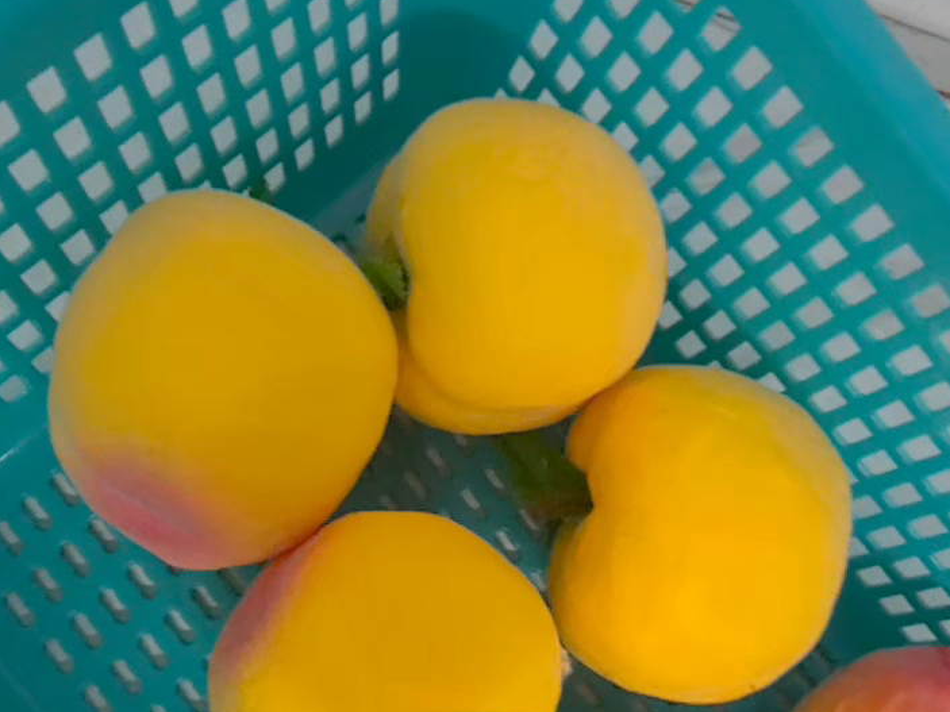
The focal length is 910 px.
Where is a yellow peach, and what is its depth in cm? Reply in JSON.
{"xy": [220, 393], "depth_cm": 17.8}
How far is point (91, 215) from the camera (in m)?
0.202
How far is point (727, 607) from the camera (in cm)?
20.4
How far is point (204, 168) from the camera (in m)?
0.219
